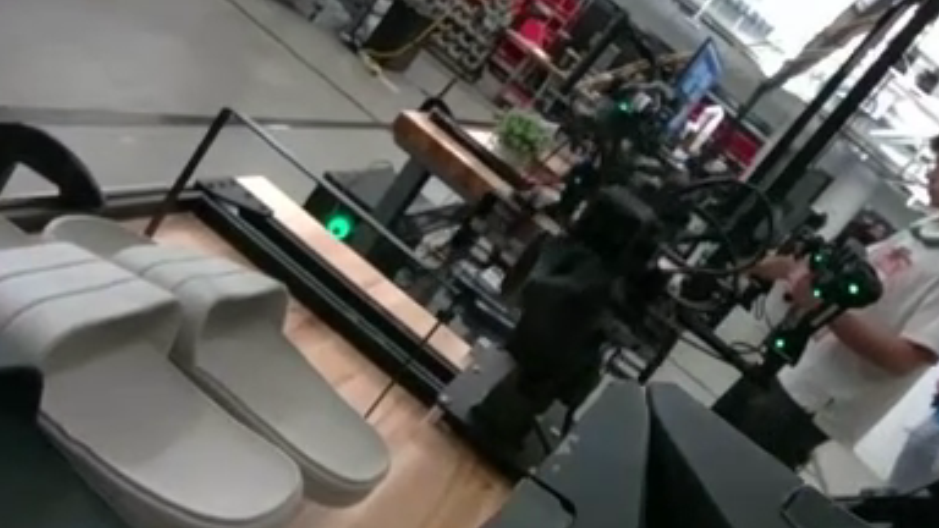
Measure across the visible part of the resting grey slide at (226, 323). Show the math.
Physical size ≈ 23.8 cm
Endpoints: (131, 230), (383, 476)
Apparent size = sqrt((383 - 131)^2 + (476 - 230)^2) = 352 px
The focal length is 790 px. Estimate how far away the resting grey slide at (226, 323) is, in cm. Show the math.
Distance = focal length * physical size / apparent size = 790 * 23.8 / 352 = 53.4 cm
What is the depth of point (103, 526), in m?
0.34
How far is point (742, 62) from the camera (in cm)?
476.7
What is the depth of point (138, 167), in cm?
255.0
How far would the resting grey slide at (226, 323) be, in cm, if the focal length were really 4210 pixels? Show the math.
Distance = focal length * physical size / apparent size = 4210 * 23.8 / 352 = 284.7 cm
